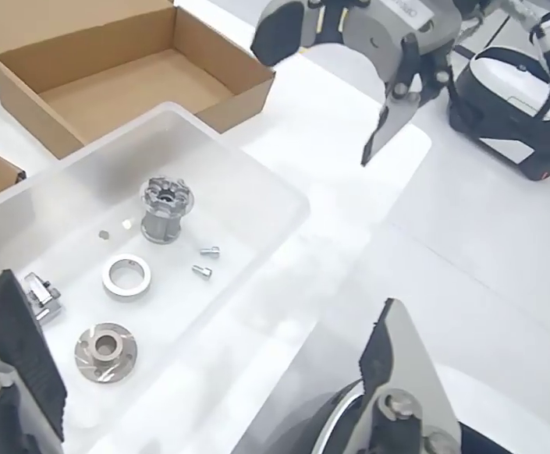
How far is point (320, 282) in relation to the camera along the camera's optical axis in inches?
18.40

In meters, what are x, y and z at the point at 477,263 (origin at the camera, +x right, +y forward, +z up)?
(0.735, 1.548, -0.141)

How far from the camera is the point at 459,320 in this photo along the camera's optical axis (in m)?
1.34

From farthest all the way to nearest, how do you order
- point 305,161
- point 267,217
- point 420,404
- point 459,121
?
point 459,121
point 305,161
point 267,217
point 420,404

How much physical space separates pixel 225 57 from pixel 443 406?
61.2 cm

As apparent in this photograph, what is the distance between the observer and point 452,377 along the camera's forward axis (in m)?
0.81

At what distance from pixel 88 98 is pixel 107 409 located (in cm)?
43.4

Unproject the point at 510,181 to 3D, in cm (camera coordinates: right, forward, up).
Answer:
(106.3, 199.3, 19.8)

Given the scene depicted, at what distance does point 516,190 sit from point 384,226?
85.2 cm

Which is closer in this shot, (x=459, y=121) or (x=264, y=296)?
(x=264, y=296)

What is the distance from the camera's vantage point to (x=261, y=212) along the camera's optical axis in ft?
1.40

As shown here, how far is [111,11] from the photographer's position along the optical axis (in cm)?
54.7

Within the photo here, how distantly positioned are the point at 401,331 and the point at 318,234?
0.41 meters

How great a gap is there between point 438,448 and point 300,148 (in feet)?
1.83

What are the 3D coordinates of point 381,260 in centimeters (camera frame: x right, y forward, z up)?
(35.3, 137.7, -11.7)

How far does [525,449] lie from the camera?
2.432ft

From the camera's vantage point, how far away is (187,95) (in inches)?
23.37

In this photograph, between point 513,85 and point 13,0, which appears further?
point 513,85

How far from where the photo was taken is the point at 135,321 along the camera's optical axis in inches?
13.65

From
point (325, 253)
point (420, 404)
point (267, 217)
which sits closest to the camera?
point (420, 404)

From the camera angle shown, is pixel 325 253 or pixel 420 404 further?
pixel 325 253

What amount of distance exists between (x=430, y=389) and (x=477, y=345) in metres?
1.39

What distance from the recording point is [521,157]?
2141mm
